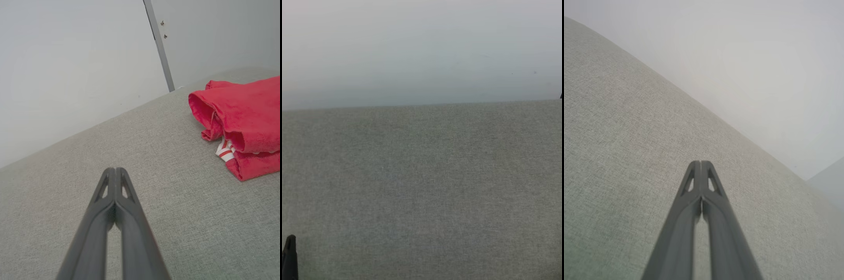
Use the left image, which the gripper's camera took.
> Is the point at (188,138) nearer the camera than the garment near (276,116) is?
no
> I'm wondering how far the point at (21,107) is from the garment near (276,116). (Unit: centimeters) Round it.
63 centimeters
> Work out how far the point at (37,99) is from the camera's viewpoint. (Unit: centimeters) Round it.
58 centimeters
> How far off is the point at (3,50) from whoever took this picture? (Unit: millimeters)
508 millimeters
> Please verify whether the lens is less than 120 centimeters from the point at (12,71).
yes
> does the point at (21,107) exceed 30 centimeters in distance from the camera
yes
